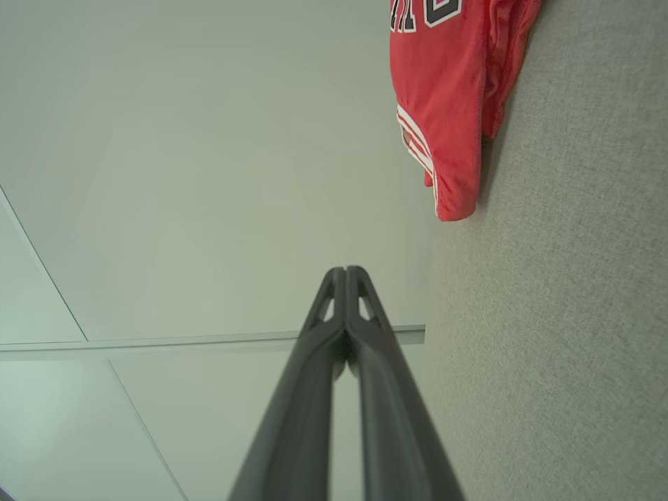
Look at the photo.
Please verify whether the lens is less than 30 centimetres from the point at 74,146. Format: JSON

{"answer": false}

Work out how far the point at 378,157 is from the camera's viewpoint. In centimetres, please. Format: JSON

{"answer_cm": 66.9}

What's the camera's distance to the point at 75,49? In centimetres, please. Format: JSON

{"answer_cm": 54.4}

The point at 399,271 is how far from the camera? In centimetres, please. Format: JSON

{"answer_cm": 80.1}

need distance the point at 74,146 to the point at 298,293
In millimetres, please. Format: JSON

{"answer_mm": 527}

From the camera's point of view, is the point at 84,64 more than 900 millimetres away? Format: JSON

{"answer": false}

